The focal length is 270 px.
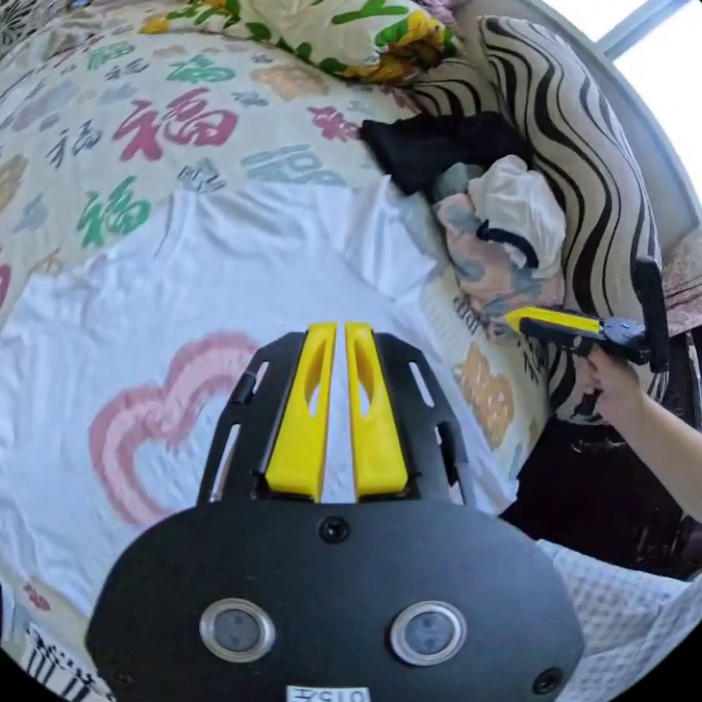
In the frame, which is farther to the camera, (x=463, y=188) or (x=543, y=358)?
(x=543, y=358)

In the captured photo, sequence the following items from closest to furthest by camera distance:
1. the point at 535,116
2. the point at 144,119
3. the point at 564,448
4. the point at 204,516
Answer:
1. the point at 204,516
2. the point at 144,119
3. the point at 535,116
4. the point at 564,448

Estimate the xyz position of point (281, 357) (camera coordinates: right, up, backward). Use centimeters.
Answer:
(-2.6, -0.3, -9.9)

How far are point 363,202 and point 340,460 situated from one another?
15.11 inches

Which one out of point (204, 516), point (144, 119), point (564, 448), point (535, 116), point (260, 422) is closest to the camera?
point (204, 516)

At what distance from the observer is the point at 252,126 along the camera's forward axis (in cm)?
34.3

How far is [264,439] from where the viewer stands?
0.237 feet

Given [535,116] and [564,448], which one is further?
[564,448]

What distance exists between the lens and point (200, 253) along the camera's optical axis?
0.279m

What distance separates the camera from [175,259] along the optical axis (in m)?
0.266

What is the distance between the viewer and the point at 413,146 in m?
0.434

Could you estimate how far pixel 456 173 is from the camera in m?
0.429

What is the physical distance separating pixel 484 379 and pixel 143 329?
0.498m

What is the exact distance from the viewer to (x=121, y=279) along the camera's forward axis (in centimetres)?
23.7

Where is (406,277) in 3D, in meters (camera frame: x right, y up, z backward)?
(0.086, 0.112, -0.402)

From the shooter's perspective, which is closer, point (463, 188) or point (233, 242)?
point (233, 242)

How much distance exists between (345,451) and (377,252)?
281mm

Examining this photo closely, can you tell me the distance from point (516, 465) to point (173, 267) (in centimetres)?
63.0

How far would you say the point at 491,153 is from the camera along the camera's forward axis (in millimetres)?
410

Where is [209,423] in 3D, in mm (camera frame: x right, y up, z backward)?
(-147, -79, -257)

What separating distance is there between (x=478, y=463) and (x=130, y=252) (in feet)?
1.874

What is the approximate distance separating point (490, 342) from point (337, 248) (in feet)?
1.063

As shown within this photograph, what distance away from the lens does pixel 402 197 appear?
1.456 ft
